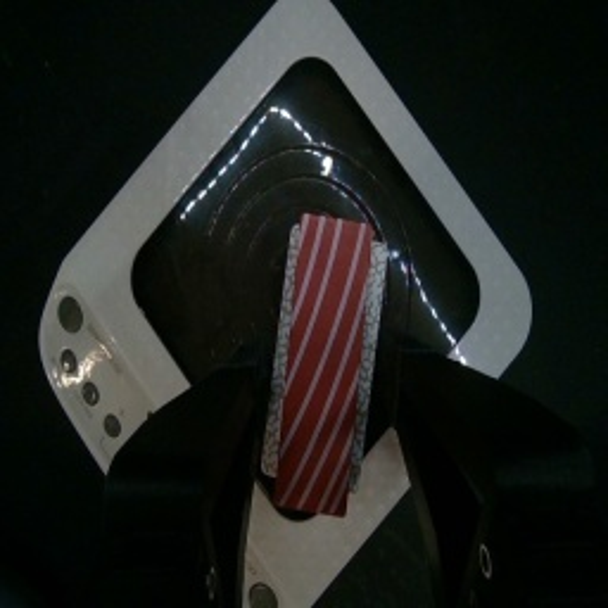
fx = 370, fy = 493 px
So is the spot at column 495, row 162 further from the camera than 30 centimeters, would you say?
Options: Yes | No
No
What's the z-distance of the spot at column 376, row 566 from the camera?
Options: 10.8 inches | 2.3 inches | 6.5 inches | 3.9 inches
6.5 inches
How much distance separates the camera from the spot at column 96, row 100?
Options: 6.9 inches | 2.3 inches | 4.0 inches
6.9 inches
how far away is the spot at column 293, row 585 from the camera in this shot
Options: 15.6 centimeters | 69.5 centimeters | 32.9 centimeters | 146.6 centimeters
15.6 centimeters
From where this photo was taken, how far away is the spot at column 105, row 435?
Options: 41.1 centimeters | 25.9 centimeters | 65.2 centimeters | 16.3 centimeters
16.3 centimeters
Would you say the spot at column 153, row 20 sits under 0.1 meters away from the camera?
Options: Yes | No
No
